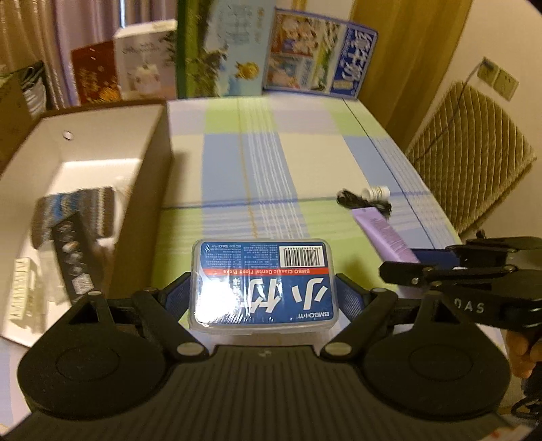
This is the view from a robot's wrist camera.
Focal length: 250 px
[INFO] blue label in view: Yes.
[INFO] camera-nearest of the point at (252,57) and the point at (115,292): point at (115,292)
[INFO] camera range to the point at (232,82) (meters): 0.527
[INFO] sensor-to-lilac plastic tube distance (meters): 0.209
